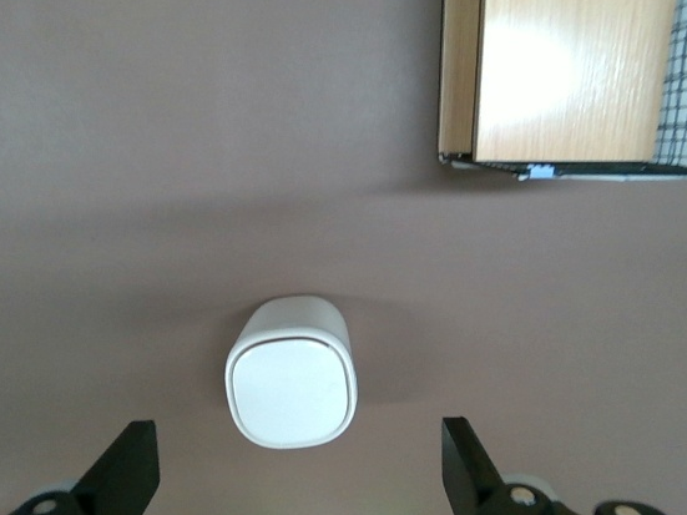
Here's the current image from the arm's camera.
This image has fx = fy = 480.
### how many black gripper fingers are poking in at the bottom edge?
Two black gripper fingers are visible.

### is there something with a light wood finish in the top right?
Yes, there is.

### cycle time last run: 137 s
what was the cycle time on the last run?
The last run's cycle time was 137 s.

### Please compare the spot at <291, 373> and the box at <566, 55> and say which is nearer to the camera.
box

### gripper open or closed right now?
Open, fingers wide apart.

